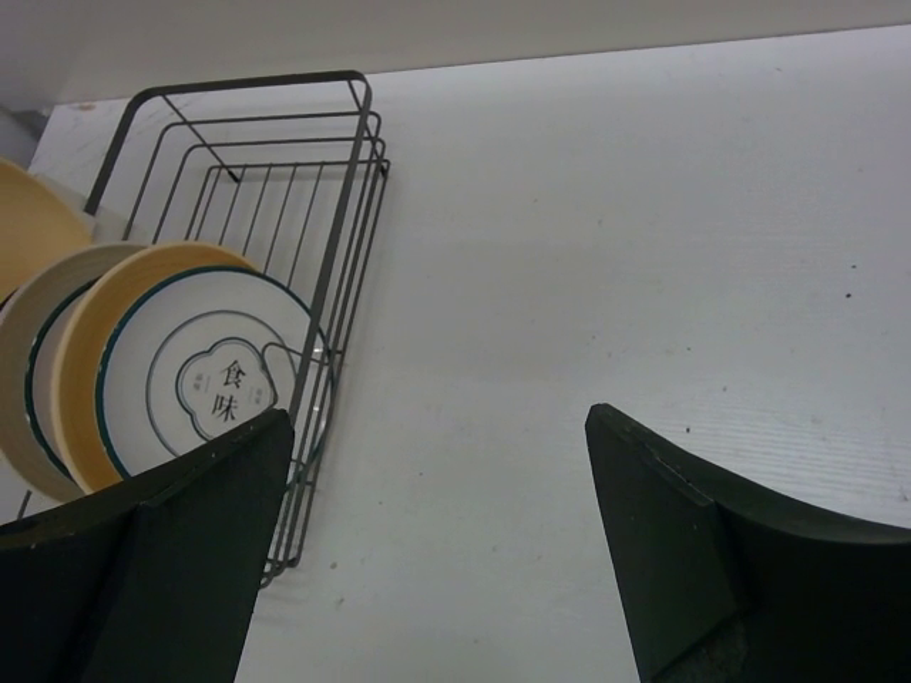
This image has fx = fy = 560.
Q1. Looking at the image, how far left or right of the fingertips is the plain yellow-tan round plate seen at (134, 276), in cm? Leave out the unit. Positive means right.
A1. -19

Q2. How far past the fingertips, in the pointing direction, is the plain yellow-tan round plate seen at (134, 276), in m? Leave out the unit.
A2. 0.17

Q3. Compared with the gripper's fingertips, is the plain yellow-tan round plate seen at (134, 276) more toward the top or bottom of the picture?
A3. top

